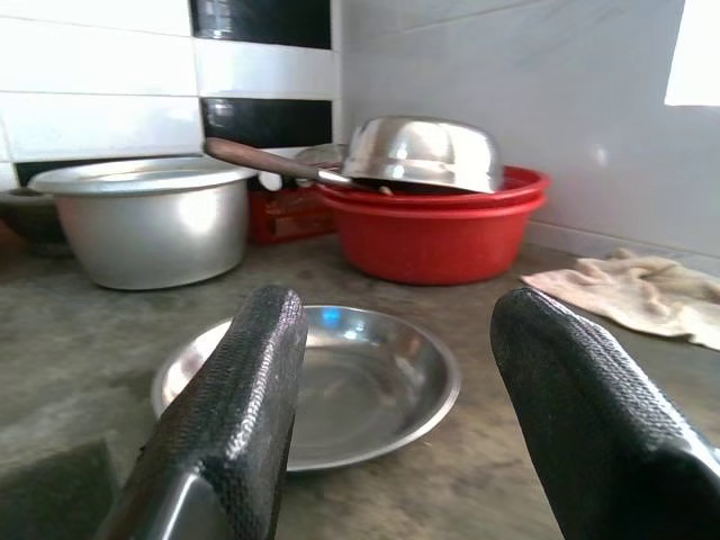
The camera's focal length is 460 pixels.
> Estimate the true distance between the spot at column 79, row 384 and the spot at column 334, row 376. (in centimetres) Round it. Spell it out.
Nineteen centimetres
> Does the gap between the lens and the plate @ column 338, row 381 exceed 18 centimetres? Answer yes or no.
Yes
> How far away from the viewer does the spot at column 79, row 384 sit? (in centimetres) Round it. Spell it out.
Thirty-three centimetres
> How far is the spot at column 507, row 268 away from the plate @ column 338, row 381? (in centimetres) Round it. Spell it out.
Thirty-two centimetres
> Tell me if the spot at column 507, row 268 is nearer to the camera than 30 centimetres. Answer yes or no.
No
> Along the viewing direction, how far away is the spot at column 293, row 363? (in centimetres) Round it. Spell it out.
Nine centimetres
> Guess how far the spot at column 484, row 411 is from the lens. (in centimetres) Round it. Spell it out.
Thirty centimetres
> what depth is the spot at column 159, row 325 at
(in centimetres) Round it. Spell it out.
Forty-three centimetres
